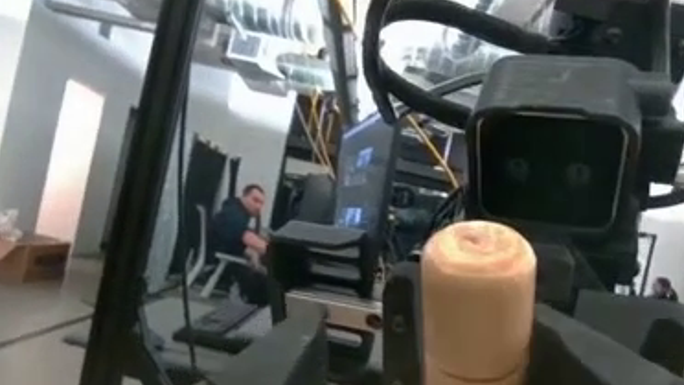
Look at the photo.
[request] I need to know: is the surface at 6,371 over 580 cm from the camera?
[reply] No
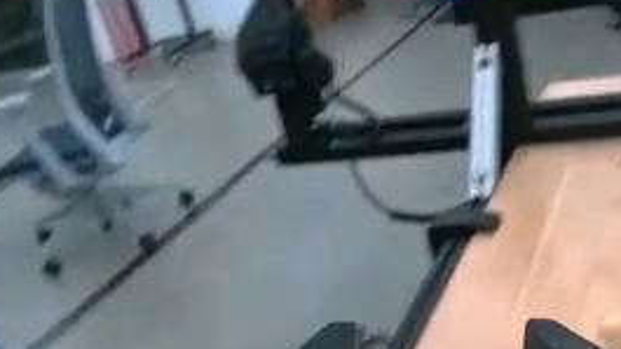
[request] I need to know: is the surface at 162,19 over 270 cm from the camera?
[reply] Yes
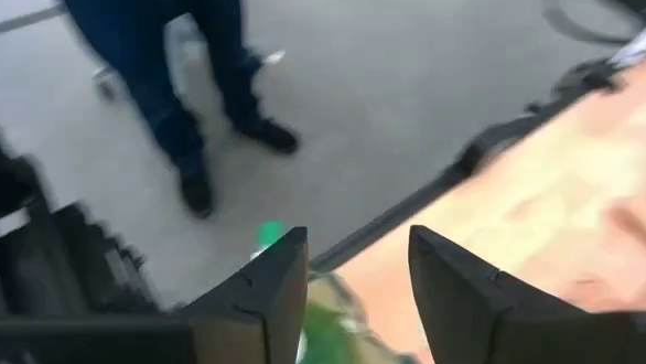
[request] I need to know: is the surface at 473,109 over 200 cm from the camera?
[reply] No
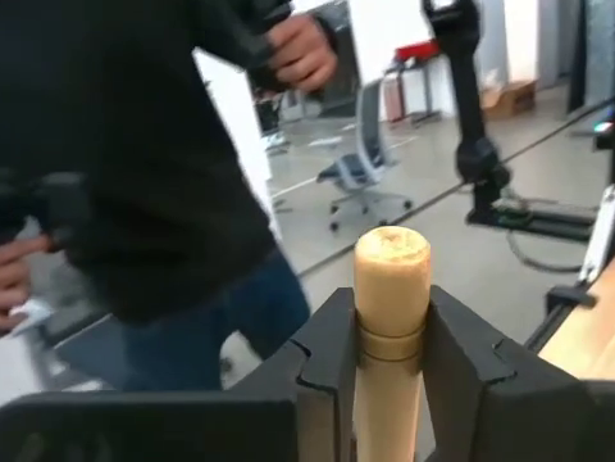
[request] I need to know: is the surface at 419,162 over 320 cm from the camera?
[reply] Yes
